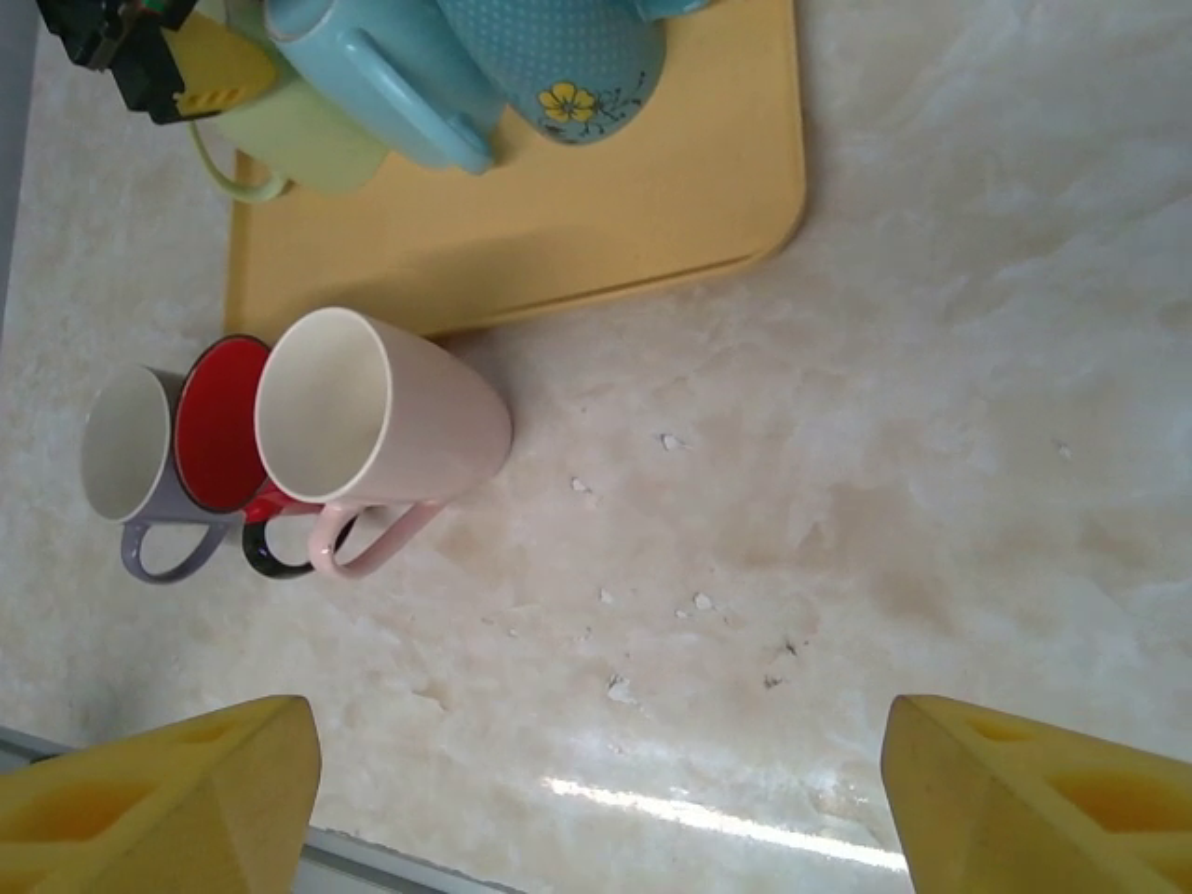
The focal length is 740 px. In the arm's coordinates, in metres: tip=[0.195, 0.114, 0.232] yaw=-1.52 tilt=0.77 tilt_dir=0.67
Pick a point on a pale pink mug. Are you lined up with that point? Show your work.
Pale pink mug: pixel (412, 418)
Where the gripper would land if lowered vertically: (876, 620)
Gap right in the image ≈ -0.158 m
Gap up in the image ≈ 0.081 m
Image right, in the arm's axes = (cos(yaw), sin(yaw)) = (cos(-1.52), sin(-1.52)) = (0.051, -0.999)
Image up, in the arm's axes = (-sin(yaw), cos(yaw)) = (0.999, 0.051)
Move = gap right × image right + gap up × image up = -0.158 × (0.051, -0.999) + 0.081 × (0.999, 0.051) = (0.073, 0.162) m
Target = tip + move = (0.195, 0.114) + (0.073, 0.162) = (0.268, 0.276) m
Distance to move = √(0.073² + 0.162²) = 0.178 m
Lined up (within 0.02 m)? 0.178 ≥ 0.02, so no
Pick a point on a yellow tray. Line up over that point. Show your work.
Yellow tray: pixel (693, 194)
Where the gripper would land if lowered vertically: (876, 620)
Gap right in the image ≈ -0.068 m
Gap up in the image ≈ 0.193 m
Image right, in the arm's axes = (cos(yaw), sin(yaw)) = (cos(-1.52), sin(-1.52)) = (0.051, -0.999)
Image up, in the arm's axes = (-sin(yaw), cos(yaw)) = (0.999, 0.051)
Move = gap right × image right + gap up × image up = -0.068 × (0.051, -0.999) + 0.193 × (0.999, 0.051) = (0.189, 0.078) m
Target = tip + move = (0.195, 0.114) + (0.189, 0.078) = (0.384, 0.192) m
Distance to move = √(0.189² + 0.078²) = 0.204 m
Already lined up (within 0.02 m)? 0.204 ≥ 0.02, so no
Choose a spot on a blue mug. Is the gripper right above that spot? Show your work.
Blue mug: pixel (386, 60)
Where the gripper would land if lowered vertically: (876, 620)
Gap right in the image ≈ -0.188 m
Gap up in the image ≈ 0.256 m
Image right, in the arm's axes = (cos(yaw), sin(yaw)) = (cos(-1.52), sin(-1.52)) = (0.051, -0.999)
Image up, in the arm's axes = (-sin(yaw), cos(yaw)) = (0.999, 0.051)
Move = gap right × image right + gap up × image up = -0.188 × (0.051, -0.999) + 0.256 × (0.999, 0.051) = (0.246, 0.201) m
Target = tip + move = (0.195, 0.114) + (0.246, 0.201) = (0.441, 0.315) m
Distance to move = √(0.246² + 0.201²) = 0.318 m
Lined up (within 0.02 m)? 0.318 ≥ 0.02, so no
